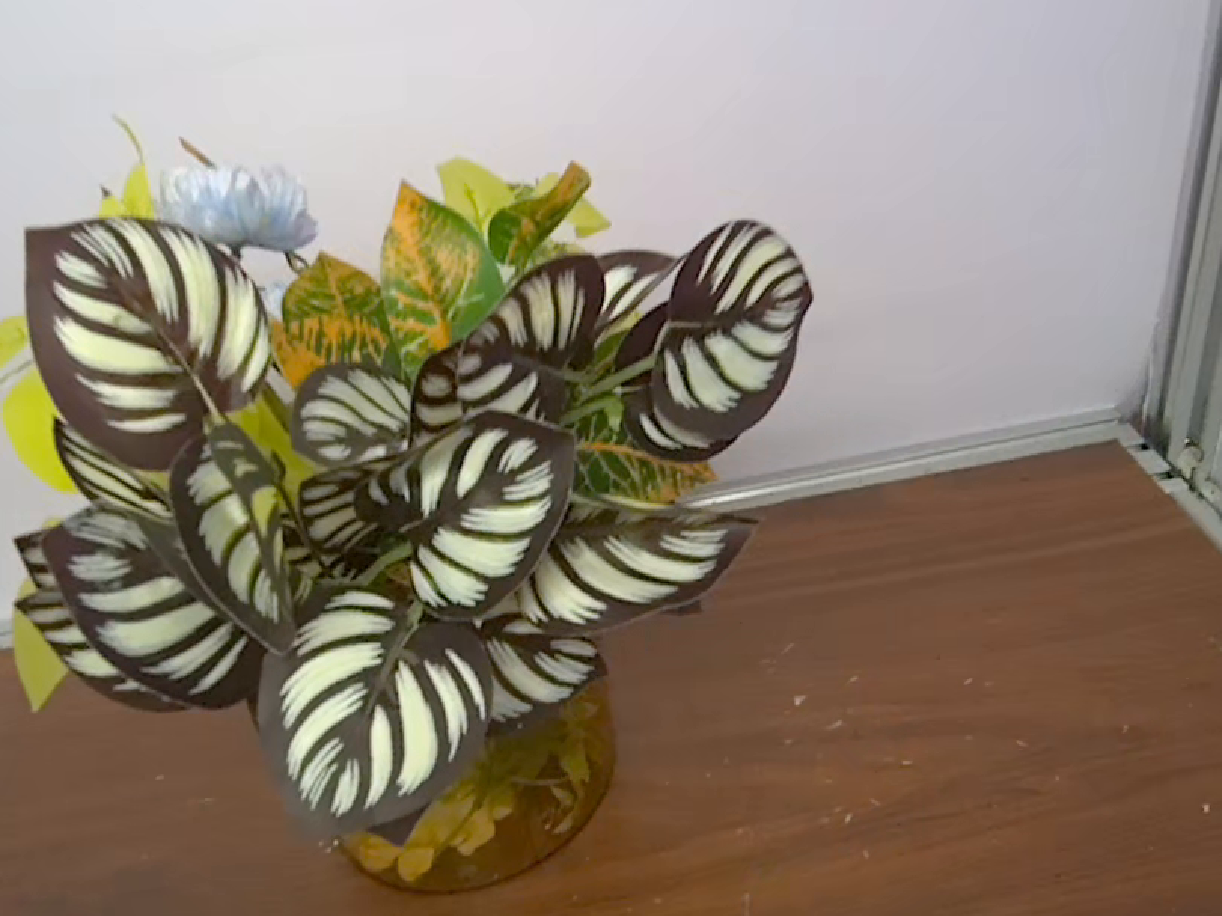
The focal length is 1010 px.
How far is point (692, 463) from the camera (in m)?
0.32
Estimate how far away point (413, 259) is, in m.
0.27
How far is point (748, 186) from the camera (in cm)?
54.6
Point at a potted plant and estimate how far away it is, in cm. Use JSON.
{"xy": [386, 466], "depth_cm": 24.8}
